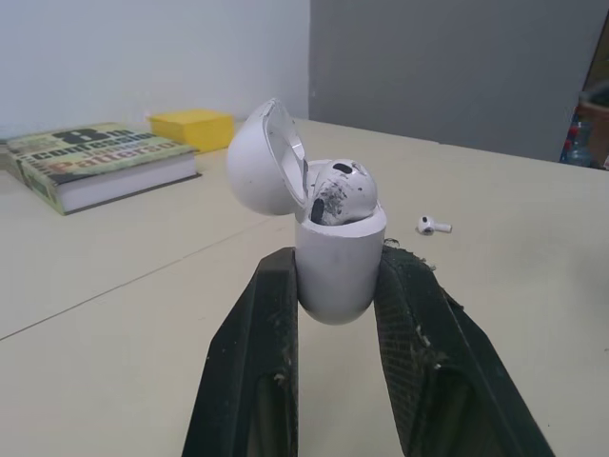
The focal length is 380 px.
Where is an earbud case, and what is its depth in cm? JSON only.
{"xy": [271, 176], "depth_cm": 6.9}
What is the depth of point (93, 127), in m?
0.582
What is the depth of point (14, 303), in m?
0.252
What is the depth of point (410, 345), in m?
0.065
